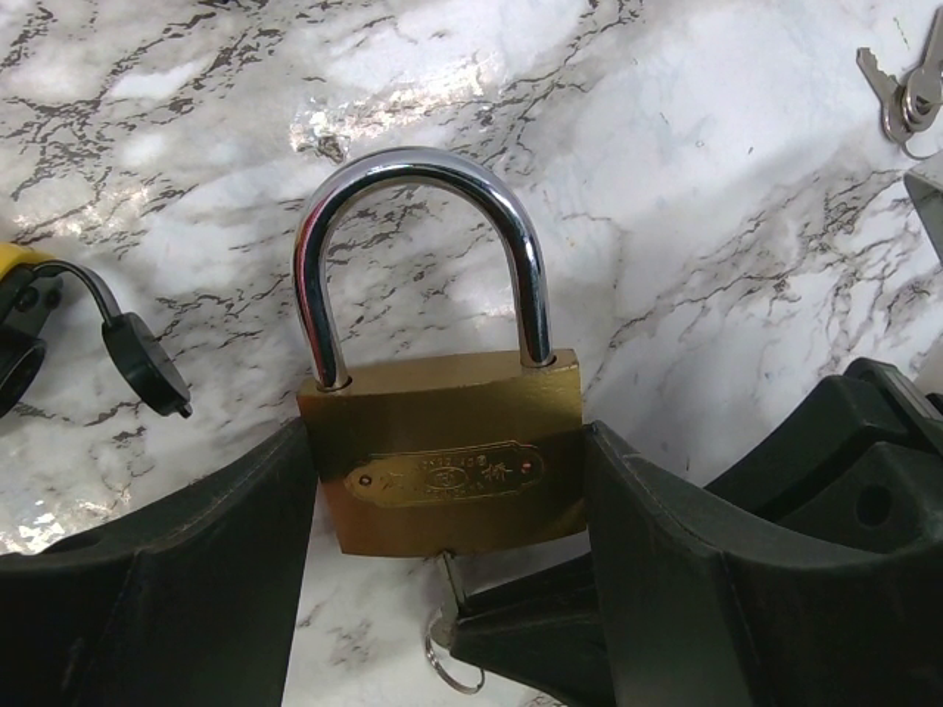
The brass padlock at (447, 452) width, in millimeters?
About 54 millimeters.
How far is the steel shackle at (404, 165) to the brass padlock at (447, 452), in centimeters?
About 6.5 centimeters.
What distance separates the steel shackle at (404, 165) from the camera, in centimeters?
About 11.2 centimeters.
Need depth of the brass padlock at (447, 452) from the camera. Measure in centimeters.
About 13.7 centimeters.
